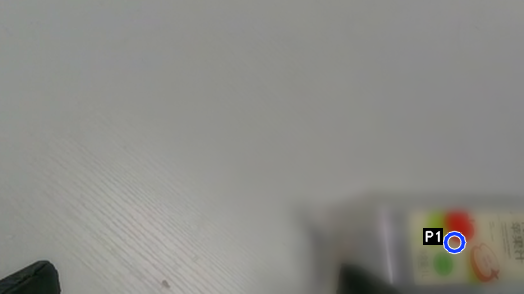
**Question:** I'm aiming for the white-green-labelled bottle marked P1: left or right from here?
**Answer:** right

